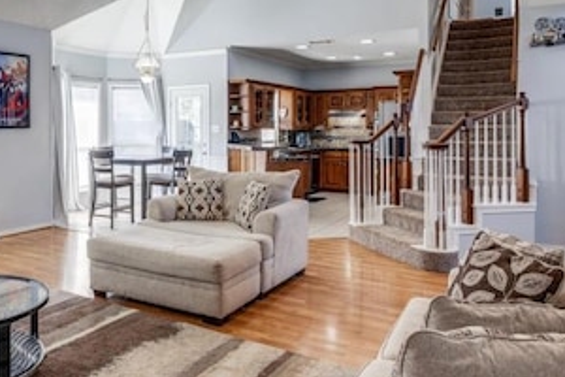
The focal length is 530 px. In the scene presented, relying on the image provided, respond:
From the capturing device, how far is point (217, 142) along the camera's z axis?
830 centimetres

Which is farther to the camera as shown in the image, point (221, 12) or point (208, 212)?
point (221, 12)

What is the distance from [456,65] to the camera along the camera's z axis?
7299 millimetres

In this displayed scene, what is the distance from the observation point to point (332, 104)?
11.0 metres

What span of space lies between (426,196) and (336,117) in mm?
6107

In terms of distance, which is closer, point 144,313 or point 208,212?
point 144,313

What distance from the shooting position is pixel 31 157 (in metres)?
6.16

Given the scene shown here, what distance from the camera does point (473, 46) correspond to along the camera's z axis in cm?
751

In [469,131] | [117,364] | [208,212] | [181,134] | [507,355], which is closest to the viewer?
[507,355]

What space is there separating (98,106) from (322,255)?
4719mm

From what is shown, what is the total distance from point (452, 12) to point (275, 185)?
4962mm

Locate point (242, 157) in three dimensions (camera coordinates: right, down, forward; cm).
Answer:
(-67, -50, 830)

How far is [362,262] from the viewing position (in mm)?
5190

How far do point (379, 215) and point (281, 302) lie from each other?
8.48 ft

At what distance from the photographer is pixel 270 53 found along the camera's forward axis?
888 cm

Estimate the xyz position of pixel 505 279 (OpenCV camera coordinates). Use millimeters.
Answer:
(805, 325, 2244)

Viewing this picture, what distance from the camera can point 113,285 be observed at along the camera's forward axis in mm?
3766

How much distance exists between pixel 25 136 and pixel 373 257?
4.20 meters

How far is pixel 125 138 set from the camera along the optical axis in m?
8.59

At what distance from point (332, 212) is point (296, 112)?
113 inches

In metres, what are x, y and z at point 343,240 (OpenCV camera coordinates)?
(0.60, 0.53, 6.11)

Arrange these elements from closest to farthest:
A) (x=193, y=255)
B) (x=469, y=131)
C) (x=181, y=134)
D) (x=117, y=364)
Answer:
1. (x=117, y=364)
2. (x=193, y=255)
3. (x=469, y=131)
4. (x=181, y=134)

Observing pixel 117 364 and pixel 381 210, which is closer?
pixel 117 364
